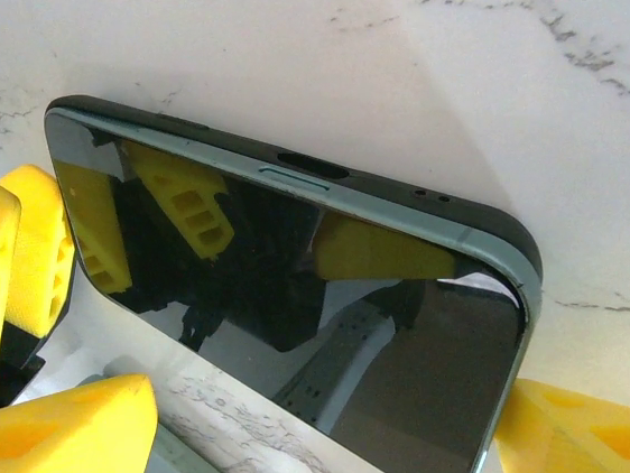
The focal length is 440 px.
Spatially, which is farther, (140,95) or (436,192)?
(140,95)

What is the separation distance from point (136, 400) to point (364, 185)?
0.203ft

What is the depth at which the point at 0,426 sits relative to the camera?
72 mm

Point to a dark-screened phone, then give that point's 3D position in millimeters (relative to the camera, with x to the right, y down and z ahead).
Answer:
(299, 283), at (-3, 10, 98)

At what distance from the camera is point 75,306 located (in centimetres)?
20.8

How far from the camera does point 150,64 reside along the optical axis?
124 millimetres

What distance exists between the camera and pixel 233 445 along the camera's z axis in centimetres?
17.9

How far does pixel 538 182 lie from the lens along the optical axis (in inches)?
3.25

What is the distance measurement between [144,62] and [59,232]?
0.239 feet

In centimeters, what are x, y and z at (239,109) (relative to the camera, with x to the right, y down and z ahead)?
(-1.9, -3.3, 11.3)

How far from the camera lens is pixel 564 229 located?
8.3 centimetres

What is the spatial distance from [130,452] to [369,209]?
0.065 m

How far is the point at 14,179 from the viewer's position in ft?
0.499

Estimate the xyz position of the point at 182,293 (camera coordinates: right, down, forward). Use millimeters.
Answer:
(-38, 16, 129)

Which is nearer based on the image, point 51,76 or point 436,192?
point 436,192

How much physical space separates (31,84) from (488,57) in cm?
15.8

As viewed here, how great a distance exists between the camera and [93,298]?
0.641 feet

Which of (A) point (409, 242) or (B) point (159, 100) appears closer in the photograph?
(A) point (409, 242)

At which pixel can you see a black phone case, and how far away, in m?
[490,221], 0.080 m
